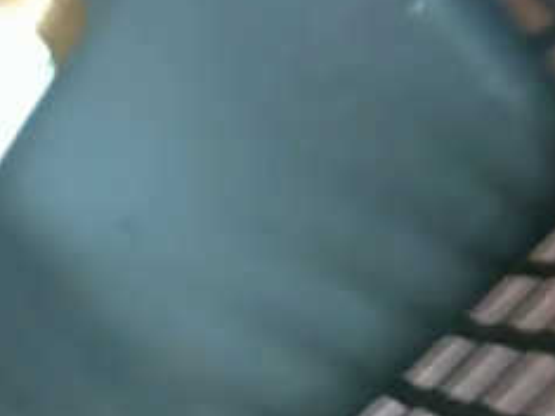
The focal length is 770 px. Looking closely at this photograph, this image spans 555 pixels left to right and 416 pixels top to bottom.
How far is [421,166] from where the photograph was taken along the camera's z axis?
352 millimetres

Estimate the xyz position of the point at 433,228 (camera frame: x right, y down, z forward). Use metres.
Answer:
(0.063, 0.009, 0.350)

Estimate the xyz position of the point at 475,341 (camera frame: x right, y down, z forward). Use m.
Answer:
(0.073, 0.052, 0.316)

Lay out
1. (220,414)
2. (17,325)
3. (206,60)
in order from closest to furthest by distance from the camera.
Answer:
(17,325) < (220,414) < (206,60)

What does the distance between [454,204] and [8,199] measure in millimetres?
189

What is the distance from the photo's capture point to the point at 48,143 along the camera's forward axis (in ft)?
1.001

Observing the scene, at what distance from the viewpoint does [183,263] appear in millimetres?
316

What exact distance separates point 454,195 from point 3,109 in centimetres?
19.5

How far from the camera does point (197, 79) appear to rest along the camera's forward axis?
12.96 inches

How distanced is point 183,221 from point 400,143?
0.100 meters

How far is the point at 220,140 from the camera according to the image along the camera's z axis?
328mm

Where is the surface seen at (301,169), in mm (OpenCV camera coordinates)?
(8, -16, 338)

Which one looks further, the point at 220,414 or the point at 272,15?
the point at 272,15

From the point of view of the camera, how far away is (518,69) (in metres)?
0.369

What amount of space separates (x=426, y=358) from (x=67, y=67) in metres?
0.188

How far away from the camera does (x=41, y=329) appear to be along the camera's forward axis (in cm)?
29.3

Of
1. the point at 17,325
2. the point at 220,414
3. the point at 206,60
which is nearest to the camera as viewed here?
the point at 17,325

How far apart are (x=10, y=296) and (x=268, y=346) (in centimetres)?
10.8

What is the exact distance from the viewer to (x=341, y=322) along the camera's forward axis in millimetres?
332

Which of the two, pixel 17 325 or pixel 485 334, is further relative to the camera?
pixel 485 334

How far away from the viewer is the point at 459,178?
0.356 m
